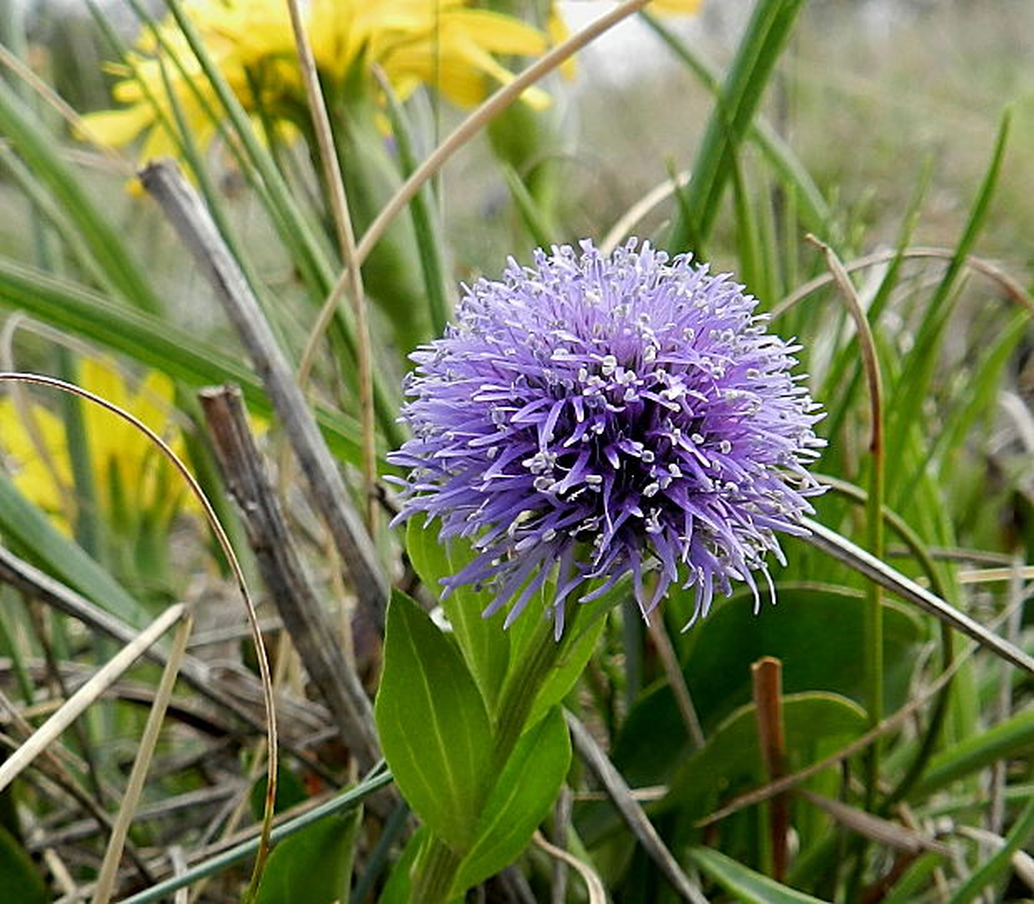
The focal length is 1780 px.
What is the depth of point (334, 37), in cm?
13.1
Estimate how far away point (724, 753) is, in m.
0.115
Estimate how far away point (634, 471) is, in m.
0.086
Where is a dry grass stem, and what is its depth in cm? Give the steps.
Pixel: (274, 377)
Edge pixels: (164, 160), (384, 611)
Span in the image = sqrt((384 - 164)^2 + (611 - 160)^2) = 502 px
Physical span ≈ 3.0 cm
Depth = focal length * physical span / span in the image = 1780 * 3.0 / 502 = 10.6 cm
